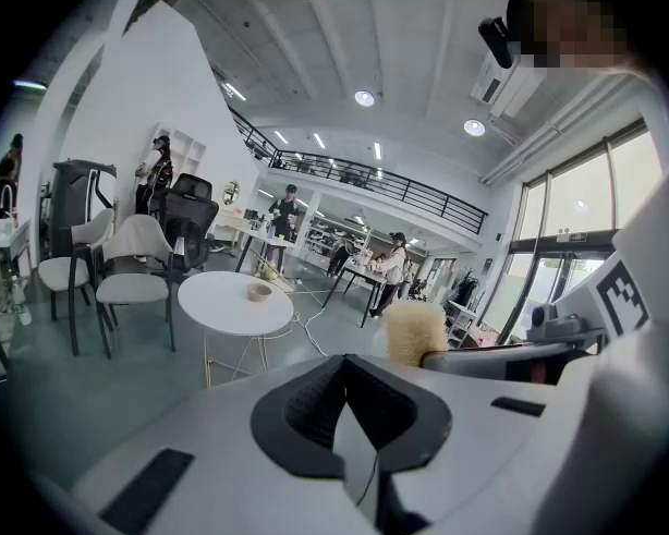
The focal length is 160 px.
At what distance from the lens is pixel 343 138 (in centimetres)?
488.7

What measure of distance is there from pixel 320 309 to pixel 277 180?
5.40 meters

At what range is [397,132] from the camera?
4000mm

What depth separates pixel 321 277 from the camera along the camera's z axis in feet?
13.90

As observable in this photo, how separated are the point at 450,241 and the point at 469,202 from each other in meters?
1.39

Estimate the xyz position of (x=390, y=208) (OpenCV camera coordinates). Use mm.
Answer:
(1632, -1732, 4516)

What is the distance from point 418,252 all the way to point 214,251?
234.99 inches

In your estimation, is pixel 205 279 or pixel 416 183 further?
pixel 416 183

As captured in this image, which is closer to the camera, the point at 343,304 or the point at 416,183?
the point at 343,304

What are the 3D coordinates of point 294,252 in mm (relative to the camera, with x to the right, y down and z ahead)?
(-1325, -509, 5396)

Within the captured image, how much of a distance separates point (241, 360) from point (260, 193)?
6619 mm

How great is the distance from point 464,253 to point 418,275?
5.654 feet

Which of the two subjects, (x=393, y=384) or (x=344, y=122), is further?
(x=344, y=122)

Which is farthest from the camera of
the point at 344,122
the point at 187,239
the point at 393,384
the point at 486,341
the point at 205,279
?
the point at 344,122

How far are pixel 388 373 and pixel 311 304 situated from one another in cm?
246.4

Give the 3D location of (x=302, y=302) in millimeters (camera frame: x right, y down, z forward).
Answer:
(-482, 522, 2410)

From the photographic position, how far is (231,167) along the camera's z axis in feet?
9.80

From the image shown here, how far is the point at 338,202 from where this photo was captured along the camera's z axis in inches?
209.95

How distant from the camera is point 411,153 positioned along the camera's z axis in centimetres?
438.4

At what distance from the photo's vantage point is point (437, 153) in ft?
12.95

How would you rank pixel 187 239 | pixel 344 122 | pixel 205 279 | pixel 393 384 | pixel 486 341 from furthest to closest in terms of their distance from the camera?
pixel 344 122
pixel 486 341
pixel 187 239
pixel 205 279
pixel 393 384

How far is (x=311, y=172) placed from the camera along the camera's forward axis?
5.50 m

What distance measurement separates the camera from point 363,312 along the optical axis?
2928mm
